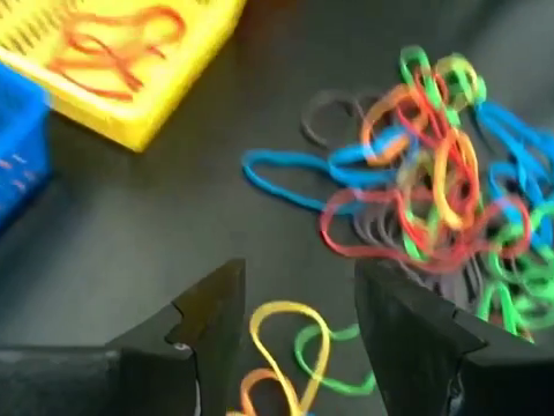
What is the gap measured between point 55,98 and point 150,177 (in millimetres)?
64

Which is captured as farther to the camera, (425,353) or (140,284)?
(140,284)

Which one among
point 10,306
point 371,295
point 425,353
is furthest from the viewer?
point 10,306

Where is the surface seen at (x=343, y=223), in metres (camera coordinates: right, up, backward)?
(0.040, -0.010, -0.233)

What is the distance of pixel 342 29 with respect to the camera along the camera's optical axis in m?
0.300

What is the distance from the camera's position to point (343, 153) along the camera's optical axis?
24.0 cm

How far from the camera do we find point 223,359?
8.0cm

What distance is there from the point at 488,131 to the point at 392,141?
0.093 metres

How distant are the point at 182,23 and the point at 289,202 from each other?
0.146 m

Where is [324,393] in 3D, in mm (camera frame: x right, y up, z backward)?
(24, -95, -192)

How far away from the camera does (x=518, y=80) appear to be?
1.088ft

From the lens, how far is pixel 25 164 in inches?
6.71

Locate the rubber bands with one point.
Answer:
(438, 173)

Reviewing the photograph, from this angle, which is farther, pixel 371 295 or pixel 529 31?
pixel 529 31

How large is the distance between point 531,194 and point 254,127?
203mm

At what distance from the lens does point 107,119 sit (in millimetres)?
166

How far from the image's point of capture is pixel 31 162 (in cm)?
17.5

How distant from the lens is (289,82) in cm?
26.5
